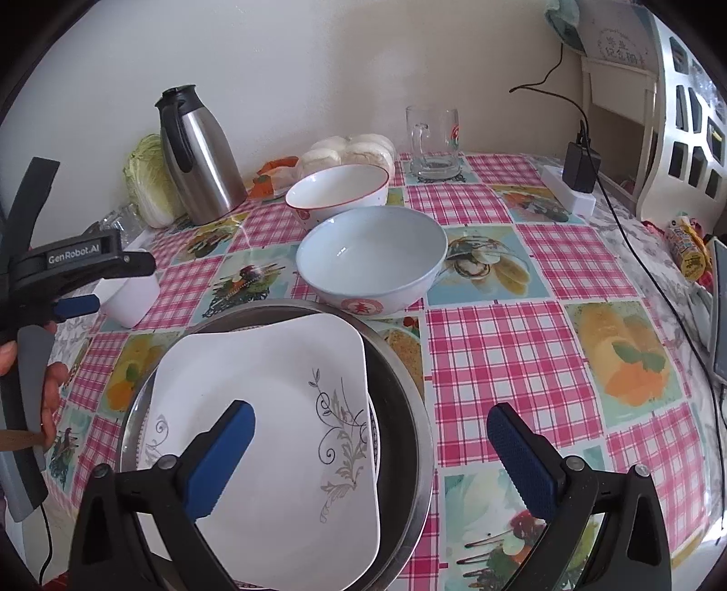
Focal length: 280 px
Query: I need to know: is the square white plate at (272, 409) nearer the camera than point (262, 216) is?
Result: yes
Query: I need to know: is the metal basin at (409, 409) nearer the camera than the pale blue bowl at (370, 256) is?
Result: yes
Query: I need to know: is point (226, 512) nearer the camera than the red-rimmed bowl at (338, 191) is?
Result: yes
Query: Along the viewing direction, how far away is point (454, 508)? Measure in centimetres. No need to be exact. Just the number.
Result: 13
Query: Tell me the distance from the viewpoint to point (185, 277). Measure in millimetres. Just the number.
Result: 327
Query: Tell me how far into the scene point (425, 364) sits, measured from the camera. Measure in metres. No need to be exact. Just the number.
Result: 0.19
